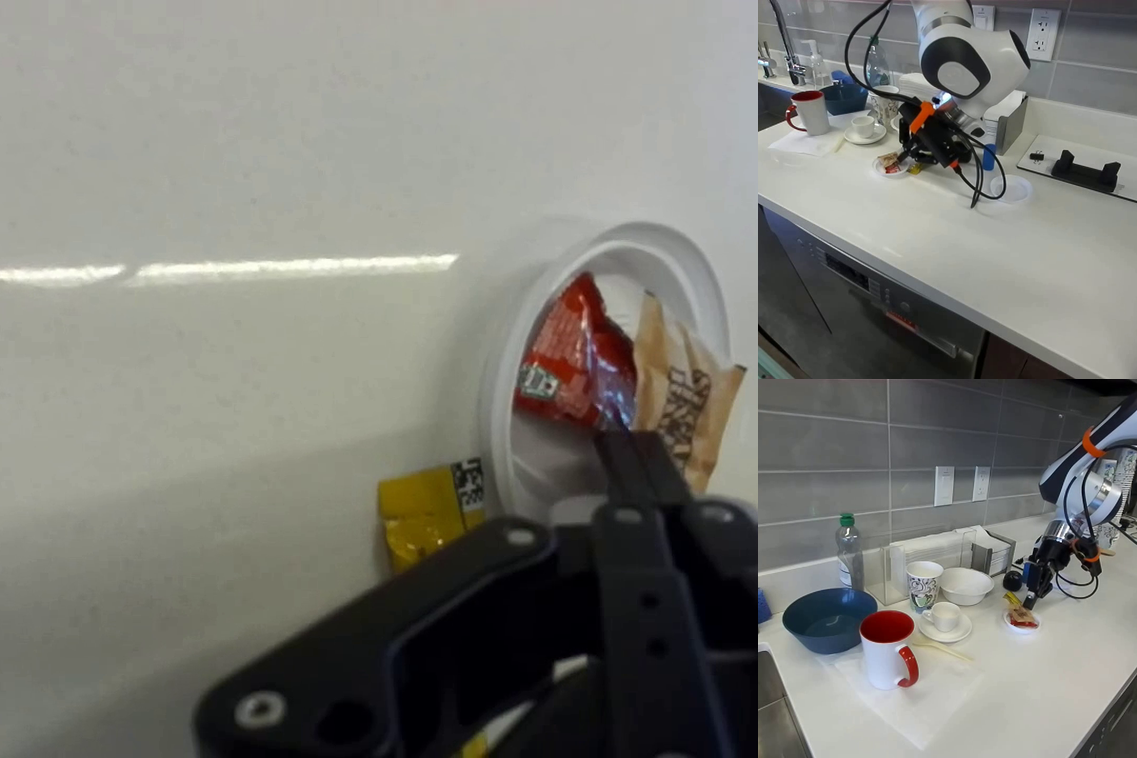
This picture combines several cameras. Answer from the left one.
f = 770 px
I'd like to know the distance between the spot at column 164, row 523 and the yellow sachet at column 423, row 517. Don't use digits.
five centimetres
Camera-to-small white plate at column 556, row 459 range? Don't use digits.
eighteen centimetres
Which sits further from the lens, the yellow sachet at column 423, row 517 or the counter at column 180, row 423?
the yellow sachet
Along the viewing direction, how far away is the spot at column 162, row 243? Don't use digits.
thirteen centimetres
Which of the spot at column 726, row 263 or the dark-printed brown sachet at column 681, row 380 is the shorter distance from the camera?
the dark-printed brown sachet at column 681, row 380
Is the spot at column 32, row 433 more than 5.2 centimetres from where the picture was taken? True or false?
true
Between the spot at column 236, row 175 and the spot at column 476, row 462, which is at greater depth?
the spot at column 476, row 462
